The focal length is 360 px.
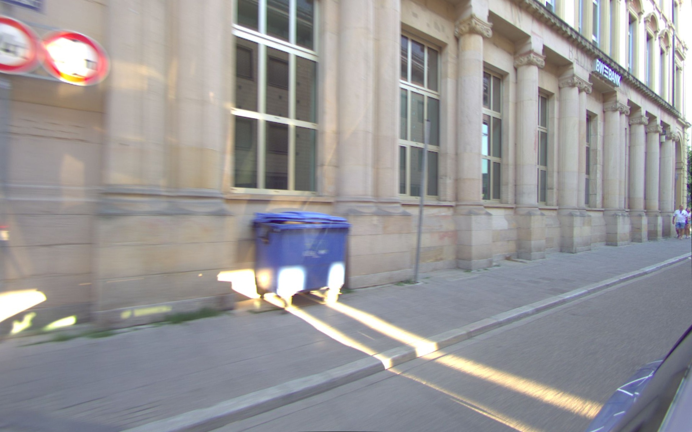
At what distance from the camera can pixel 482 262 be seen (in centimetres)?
868

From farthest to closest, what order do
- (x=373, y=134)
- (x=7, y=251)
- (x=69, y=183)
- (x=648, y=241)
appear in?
(x=648, y=241), (x=373, y=134), (x=69, y=183), (x=7, y=251)

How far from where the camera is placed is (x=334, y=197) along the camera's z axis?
665 centimetres

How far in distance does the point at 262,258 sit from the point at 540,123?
11215 millimetres

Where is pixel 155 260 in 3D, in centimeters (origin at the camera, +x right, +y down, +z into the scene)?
(-230, 58, 442)

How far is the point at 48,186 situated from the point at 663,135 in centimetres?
2756

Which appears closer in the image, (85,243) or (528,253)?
(85,243)

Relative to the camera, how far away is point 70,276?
432 centimetres

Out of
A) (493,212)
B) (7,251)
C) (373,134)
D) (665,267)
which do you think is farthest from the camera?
(665,267)

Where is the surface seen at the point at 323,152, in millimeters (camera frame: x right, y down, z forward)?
(-332, -1069, 6730)

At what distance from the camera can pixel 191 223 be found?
15.3 ft

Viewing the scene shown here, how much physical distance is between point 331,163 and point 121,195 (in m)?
3.57

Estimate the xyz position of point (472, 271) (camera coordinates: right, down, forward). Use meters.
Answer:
(3.01, 1.31, 8.19)

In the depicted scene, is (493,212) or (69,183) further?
(493,212)

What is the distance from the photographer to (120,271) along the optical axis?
4.19 metres

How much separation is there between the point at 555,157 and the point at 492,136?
11.8ft

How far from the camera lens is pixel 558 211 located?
12.4 metres

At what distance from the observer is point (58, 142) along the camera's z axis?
4317 millimetres

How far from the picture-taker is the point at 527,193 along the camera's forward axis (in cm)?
1059

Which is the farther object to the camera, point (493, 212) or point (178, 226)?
point (493, 212)

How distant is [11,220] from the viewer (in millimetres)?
4005

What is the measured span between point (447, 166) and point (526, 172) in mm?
3316

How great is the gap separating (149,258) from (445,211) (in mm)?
6544
